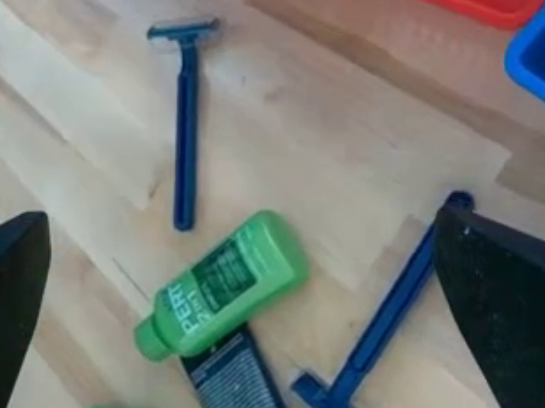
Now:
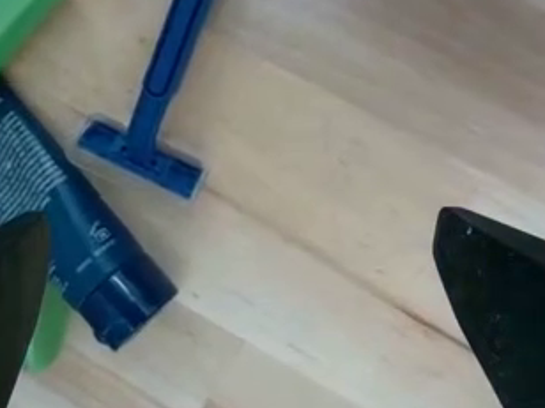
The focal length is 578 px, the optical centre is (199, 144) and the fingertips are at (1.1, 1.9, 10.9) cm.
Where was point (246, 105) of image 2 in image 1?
[421, 395]
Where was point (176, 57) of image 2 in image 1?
[374, 347]
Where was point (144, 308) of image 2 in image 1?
out of view
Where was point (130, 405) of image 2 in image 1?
out of view
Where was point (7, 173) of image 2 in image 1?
[235, 393]
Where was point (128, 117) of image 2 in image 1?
[331, 378]
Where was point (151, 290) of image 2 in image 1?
out of view
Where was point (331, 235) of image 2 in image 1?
out of view
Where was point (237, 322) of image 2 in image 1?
out of view
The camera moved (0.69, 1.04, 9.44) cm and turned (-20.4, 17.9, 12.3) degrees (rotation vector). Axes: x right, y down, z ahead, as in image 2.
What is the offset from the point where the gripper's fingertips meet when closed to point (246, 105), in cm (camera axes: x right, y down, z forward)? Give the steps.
Same point in image 1: (421, 395)
Lens distortion: small, but the point shifts too little to triangulate reliably
Depth ≈ 17.4 cm
Right of the camera = (x - centre x) * depth / focal length = (246 - 199) * 17.4 / 578 = 1.4 cm
Down from the camera = (y - centre y) * depth / focal length = (105 - 144) * 17.4 / 578 = -1.2 cm
Offset = (right, down, depth) - fingertips = (1.4, -1.2, 17.4) - (1.1, 1.9, 10.9) = (0.3, -3.1, 6.5) cm
Between the fingers? no
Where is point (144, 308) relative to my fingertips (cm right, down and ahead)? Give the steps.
Same point in image 1: out of view, so can't triangulate
Depth ≈ 17.6 cm
Right of the camera = (x - centre x) * depth / focal length = (144 - 199) * 17.6 / 578 = -1.7 cm
Down from the camera = (y - centre y) * depth / focal length = (308 - 144) * 17.6 / 578 = 5.0 cm
Offset = (right, down, depth) - fingertips = (-1.7, 5.0, 17.6) - (1.1, 1.9, 10.9) = (-2.8, 3.1, 6.7) cm
Between the fingers? no
